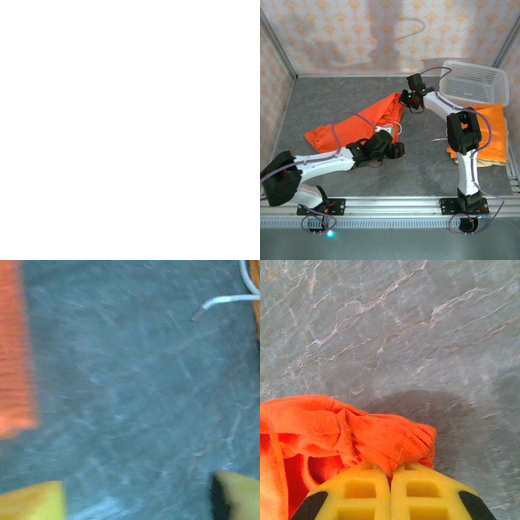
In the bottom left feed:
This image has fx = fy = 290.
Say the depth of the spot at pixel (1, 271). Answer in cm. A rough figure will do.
about 17 centimeters
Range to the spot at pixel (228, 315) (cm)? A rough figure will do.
about 29 centimeters
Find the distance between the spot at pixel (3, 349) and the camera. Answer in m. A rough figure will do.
about 0.17 meters
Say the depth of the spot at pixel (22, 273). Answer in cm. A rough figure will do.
about 18 centimeters
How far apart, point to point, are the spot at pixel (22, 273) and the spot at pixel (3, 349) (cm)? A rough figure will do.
about 6 centimeters
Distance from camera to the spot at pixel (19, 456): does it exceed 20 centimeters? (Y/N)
N
